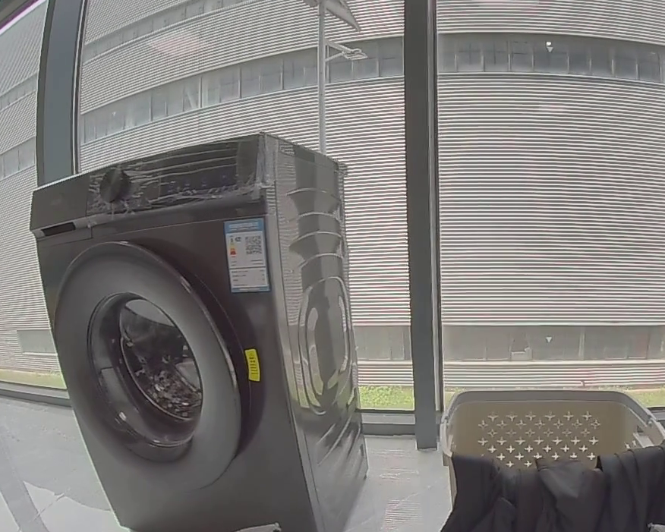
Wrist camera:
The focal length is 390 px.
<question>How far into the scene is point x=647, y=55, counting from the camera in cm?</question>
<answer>88.3</answer>
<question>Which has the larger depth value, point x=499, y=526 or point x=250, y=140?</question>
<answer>point x=250, y=140</answer>
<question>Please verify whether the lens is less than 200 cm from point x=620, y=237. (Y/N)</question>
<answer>Y</answer>
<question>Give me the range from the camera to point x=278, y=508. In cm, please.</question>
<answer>68.3</answer>
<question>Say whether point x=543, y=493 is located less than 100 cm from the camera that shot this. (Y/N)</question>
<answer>Y</answer>
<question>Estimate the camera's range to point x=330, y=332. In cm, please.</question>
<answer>83.0</answer>
